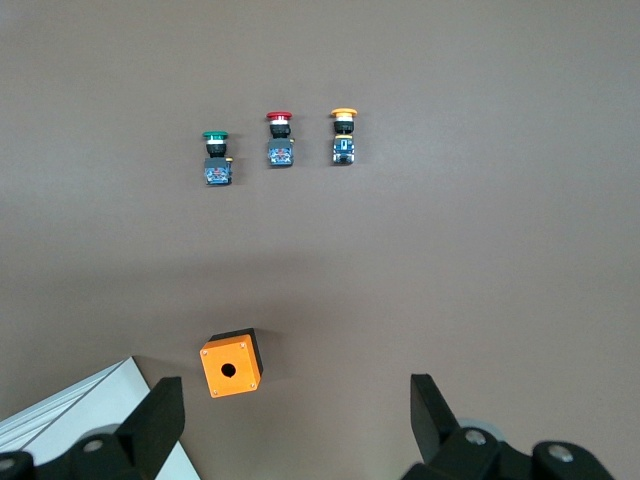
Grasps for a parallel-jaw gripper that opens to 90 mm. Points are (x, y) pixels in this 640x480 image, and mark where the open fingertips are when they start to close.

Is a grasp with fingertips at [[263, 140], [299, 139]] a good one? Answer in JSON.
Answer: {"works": true}

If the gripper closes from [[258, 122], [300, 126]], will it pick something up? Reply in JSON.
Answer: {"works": true}

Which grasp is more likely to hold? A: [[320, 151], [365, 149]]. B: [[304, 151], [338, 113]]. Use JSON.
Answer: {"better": "A", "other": "misses"}

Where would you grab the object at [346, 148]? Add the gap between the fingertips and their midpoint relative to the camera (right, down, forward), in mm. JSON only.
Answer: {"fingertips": [[327, 150], [358, 149]], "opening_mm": 48, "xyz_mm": [32, -141, 596]}

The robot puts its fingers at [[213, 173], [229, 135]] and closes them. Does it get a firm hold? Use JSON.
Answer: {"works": false, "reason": "finger_hits_object"}

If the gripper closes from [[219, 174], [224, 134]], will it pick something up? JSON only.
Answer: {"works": false, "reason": "finger_hits_object"}

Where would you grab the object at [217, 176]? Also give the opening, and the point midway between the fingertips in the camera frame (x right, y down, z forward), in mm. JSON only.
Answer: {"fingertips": [[203, 159], [239, 159]], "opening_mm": 57, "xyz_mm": [-157, -128, 600]}

